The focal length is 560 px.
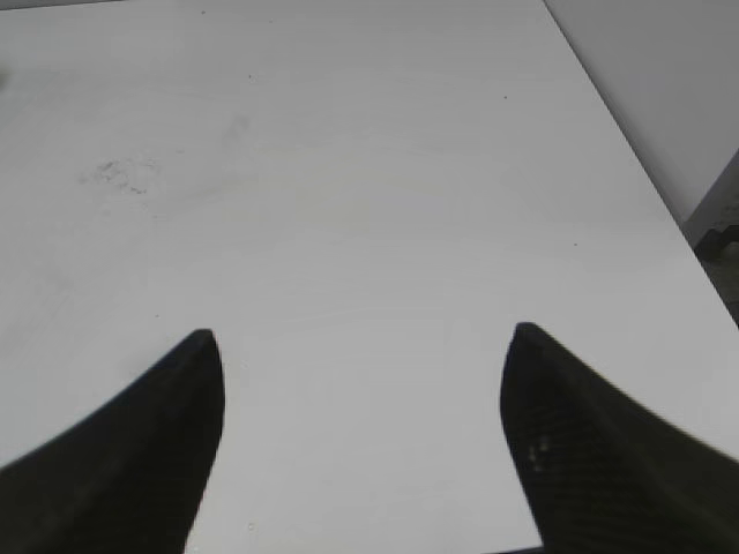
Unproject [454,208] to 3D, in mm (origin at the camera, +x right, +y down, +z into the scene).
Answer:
(64, -37, 440)

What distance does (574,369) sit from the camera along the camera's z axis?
10.0cm

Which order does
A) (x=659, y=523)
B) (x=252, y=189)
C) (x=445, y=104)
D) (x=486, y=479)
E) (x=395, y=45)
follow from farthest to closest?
(x=395, y=45)
(x=445, y=104)
(x=252, y=189)
(x=486, y=479)
(x=659, y=523)

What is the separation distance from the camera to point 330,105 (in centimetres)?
51.1

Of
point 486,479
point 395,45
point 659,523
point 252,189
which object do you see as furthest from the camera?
point 395,45

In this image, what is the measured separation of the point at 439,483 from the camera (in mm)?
319

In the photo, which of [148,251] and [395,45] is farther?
[395,45]

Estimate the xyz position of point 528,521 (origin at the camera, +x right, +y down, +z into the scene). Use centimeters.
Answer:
(8.4, 14.3, 30.8)

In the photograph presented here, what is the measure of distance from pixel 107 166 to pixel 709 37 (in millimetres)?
479

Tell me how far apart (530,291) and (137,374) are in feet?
0.87

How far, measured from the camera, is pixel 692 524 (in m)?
0.06

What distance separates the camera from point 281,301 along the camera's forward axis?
38.8 centimetres

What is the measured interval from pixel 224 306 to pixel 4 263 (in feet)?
0.54

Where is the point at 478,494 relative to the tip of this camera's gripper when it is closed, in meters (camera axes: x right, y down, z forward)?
(0.060, 0.107, 0.195)

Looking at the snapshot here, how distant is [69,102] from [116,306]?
232mm

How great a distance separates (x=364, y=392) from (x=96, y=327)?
18.2 centimetres

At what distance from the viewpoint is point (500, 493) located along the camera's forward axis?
1.037 feet

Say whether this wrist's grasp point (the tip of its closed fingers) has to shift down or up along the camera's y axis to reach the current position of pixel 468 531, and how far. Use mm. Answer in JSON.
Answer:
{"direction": "down", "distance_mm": 122}

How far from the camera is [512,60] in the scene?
21.72 inches

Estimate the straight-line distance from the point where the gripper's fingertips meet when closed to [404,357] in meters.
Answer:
0.25

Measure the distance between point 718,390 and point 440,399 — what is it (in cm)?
17.3

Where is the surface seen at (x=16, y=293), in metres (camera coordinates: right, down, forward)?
(-0.242, 0.026, 0.390)

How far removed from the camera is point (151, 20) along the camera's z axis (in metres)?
0.59

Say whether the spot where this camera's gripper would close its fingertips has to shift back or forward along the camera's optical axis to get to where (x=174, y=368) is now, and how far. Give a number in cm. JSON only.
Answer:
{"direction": "back", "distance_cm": 2.4}

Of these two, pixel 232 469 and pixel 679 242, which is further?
pixel 679 242

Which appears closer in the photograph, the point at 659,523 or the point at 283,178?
the point at 659,523

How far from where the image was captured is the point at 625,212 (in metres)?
0.44
